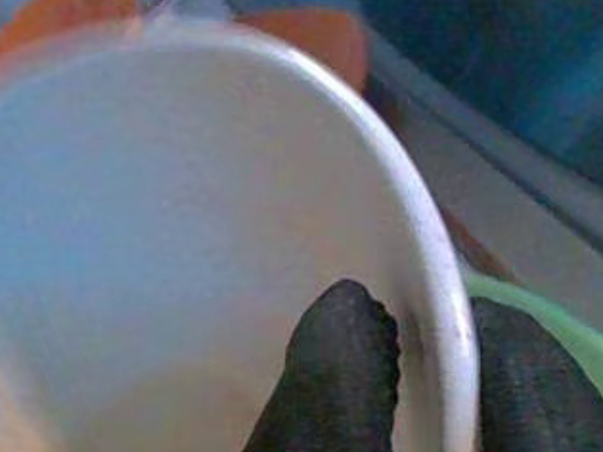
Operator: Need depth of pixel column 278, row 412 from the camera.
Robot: ~7.2 cm
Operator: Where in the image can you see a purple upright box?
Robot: can't see any purple upright box
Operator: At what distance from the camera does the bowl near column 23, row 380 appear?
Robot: ~16.7 cm
